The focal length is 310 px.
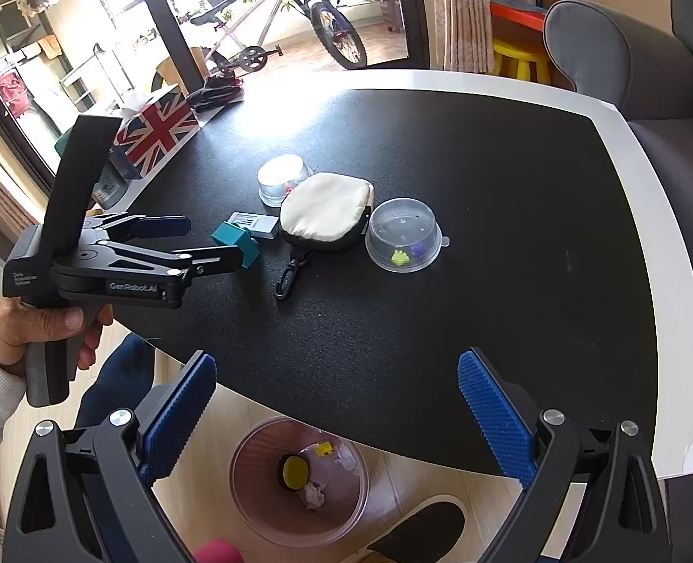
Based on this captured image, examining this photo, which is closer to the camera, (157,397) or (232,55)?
(157,397)

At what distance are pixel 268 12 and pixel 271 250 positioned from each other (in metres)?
1.624

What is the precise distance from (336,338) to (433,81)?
0.419 m

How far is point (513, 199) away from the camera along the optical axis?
0.243m

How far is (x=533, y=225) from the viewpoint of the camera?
0.225 metres

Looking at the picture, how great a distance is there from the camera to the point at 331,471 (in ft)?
1.711

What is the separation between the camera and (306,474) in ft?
1.708

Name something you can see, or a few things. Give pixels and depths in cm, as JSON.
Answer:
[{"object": "bicycle", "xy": [254, 58], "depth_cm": 123.3}, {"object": "Union Jack tissue box", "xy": [157, 127], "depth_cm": 40.9}, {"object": "pink trash bin", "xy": [298, 481], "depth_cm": 49.8}]

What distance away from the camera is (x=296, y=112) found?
16.07 inches

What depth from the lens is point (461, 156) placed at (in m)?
0.286

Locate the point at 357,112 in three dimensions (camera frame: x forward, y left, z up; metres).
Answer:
(0.373, -0.017, 0.226)

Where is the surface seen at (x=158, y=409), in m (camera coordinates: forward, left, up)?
(0.072, 0.054, -0.038)

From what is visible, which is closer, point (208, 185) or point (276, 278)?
point (276, 278)

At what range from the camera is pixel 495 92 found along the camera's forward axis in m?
0.354

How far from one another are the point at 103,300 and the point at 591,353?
30.2 cm

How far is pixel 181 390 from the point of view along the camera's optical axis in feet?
0.271

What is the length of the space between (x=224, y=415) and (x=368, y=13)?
9.728 ft

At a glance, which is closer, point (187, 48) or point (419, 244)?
point (419, 244)
